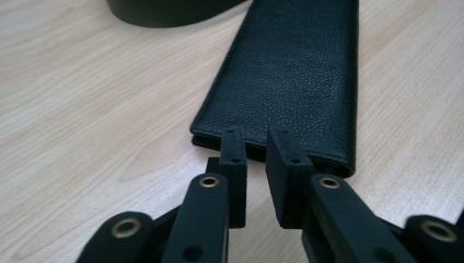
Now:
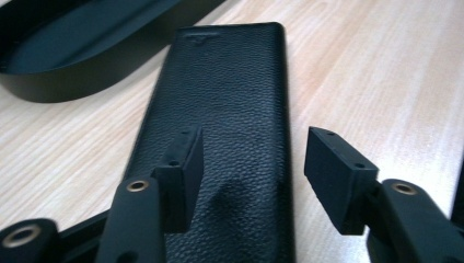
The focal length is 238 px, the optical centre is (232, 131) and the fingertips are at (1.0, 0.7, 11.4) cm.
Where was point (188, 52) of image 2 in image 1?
[273, 1]
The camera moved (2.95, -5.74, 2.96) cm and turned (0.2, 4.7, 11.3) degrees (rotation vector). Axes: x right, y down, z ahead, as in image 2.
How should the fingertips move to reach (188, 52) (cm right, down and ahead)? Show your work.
Match in image 1: (273, 1)
Lens distortion: small
Corrected for the turn = (273, 1) rotated by (-0.2, -4.7, -11.3) degrees = (227, -1)
Parallax in y = -1 - 52 = -53 px
Pixels from centre = -1 - 131 = -132 px
Depth = (focal length × move down - pixels from centre × move ahead) / parallax = (238 × (-5.74) - (-132) × 2.96) / (-53) = (-1366.12 - (-390.72)) / (-53) = -975.4 / (-53) = 18.4 cm
Right of the camera = (x - centre x) × depth / focal length = (188 - 232) × 18.4 / 238 = -3.4 cm
Down from the camera = (y - centre y) × depth / focal length = (52 - 131) × 18.4 / 238 = -6.1 cm
Offset = (right, down, depth) - fingertips = (-3.4, -6.1, 18.4) - (1.0, 0.7, 11.4) = (-4.4, -6.8, 7.0) cm
Would closing now pinch that exact spot? no
